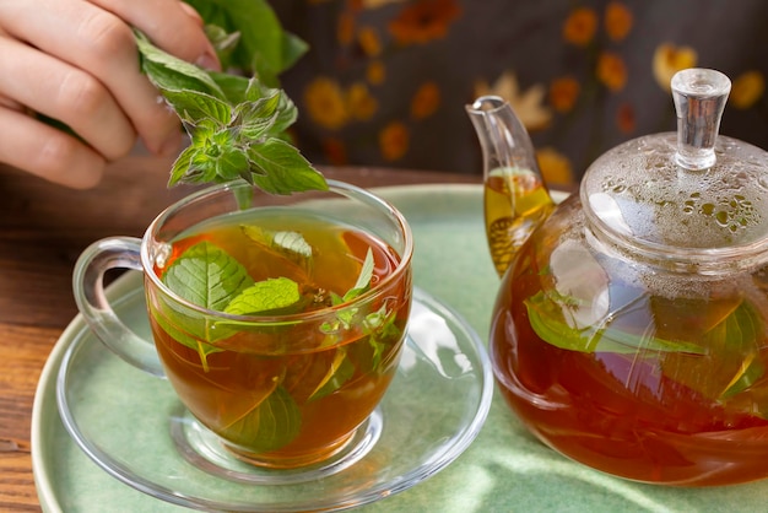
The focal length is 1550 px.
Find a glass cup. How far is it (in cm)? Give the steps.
Position in the image: (253, 325)
Endpoints: (76, 264), (398, 355)
Size in the image = √((398 − 76)² + (355 − 264)²) = 335 px
True size ≈ 10.8 cm
Distance from the camera = focal length × true size / size in the image = 1550 × 10.8 / 335 = 50.0 cm
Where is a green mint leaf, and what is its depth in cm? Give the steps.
Position in the image: (591, 336)
Endpoints: (528, 317), (703, 354)
Size in the image = √((703 − 528)² + (354 − 317)²) = 179 px
True size ≈ 5.8 cm
Distance from the camera = focal length × true size / size in the image = 1550 × 5.8 / 179 = 50.2 cm
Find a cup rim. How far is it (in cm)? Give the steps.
Position in the image: (281, 317)
Endpoints: (141, 260), (411, 250)
Size in the image = √((411 − 141)² + (260 − 250)²) = 270 px
True size ≈ 8.7 cm
Distance from the camera = focal length × true size / size in the image = 1550 × 8.7 / 270 = 49.9 cm
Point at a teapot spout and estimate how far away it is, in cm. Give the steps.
Position in the image: (508, 179)
Endpoints: (497, 97), (506, 270)
Size in the image = √((506 − 497)² + (270 − 97)²) = 173 px
True size ≈ 6.5 cm
Distance from the camera = focal length × true size / size in the image = 1550 × 6.5 / 173 = 58.2 cm
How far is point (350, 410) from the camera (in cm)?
50.2
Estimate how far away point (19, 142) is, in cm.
61.7
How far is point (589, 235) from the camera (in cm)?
51.5
